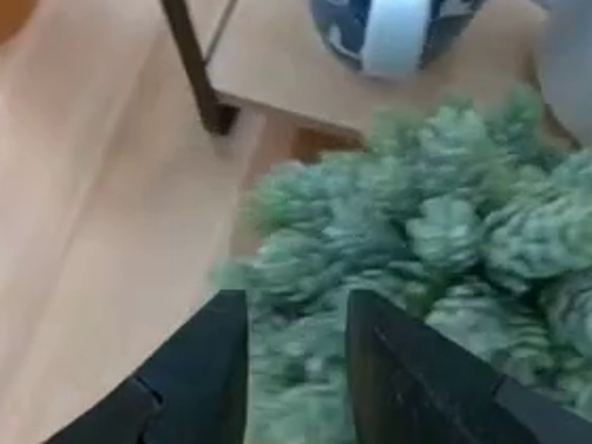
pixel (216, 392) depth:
7.1 cm
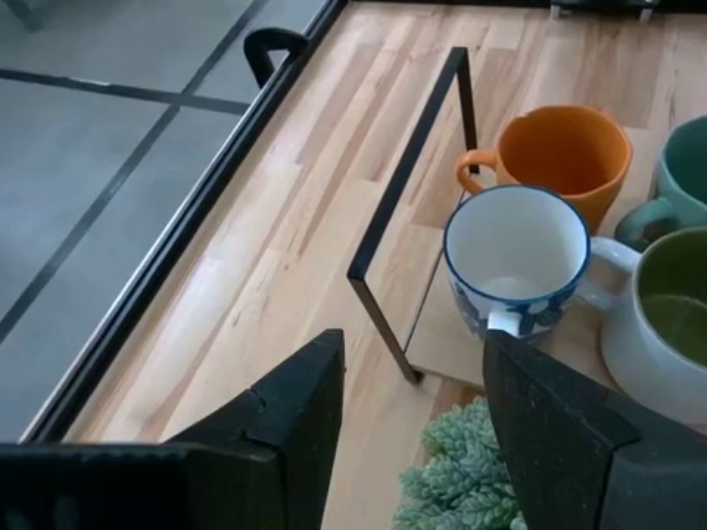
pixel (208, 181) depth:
57.9 cm
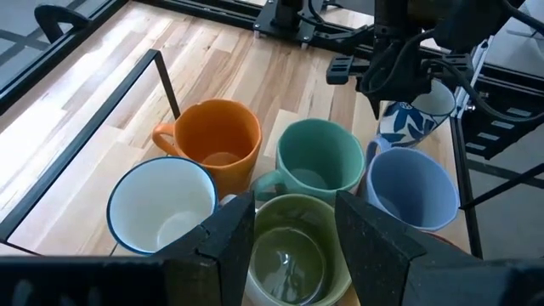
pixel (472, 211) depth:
38.1 cm
